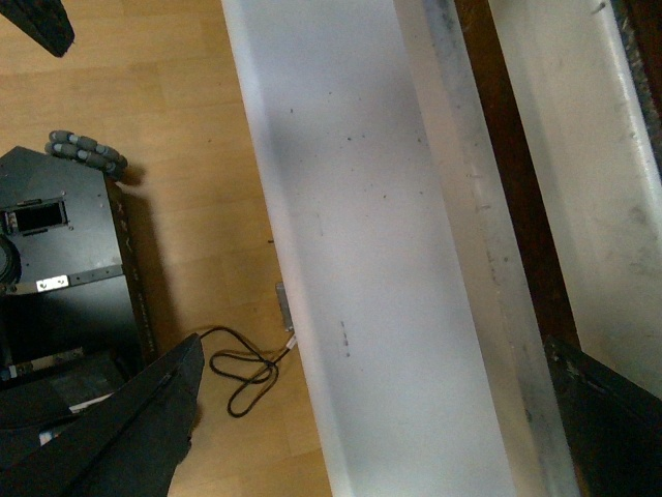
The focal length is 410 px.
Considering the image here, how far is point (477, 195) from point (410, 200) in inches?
6.81

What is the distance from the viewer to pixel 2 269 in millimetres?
730

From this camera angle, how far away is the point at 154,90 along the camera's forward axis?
39.56 inches

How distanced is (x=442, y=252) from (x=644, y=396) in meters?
0.185

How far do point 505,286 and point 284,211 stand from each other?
0.172 m

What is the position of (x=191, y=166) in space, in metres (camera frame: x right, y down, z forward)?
(-0.342, -0.214, 1.009)

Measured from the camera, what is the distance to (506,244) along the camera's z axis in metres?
0.090

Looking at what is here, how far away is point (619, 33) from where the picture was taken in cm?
7.9

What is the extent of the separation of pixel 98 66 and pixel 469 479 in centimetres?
114.3

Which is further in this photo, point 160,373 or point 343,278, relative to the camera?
point 343,278

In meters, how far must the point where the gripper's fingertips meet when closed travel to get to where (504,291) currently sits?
0.035

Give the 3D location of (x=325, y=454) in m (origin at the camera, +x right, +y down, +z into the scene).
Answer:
(-0.003, 0.115, 0.235)

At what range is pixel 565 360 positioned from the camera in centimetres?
9.1

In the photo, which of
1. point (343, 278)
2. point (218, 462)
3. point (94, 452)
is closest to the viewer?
point (94, 452)

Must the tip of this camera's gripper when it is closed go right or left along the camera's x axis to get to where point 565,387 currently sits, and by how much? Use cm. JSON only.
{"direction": "right", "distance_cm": 4.4}

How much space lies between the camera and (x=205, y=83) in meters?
1.032

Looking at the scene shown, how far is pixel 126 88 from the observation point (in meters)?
0.992

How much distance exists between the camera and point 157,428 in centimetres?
7.8

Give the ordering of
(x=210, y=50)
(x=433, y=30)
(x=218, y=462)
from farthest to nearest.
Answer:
1. (x=210, y=50)
2. (x=218, y=462)
3. (x=433, y=30)

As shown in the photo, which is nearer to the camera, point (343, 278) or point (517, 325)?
point (517, 325)

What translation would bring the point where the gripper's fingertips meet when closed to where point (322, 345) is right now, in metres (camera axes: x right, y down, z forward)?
(-0.013, 0.031, 0.138)

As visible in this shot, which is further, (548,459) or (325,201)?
(325,201)

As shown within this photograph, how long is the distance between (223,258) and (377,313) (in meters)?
0.814

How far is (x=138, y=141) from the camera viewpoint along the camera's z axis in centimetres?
98.6

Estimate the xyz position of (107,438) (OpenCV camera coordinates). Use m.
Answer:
(-0.036, 0.029, 0.065)

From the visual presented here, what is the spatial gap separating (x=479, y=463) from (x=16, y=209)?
88.0cm

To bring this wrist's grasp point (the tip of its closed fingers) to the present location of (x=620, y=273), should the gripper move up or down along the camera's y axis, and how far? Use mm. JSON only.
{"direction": "up", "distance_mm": 18}
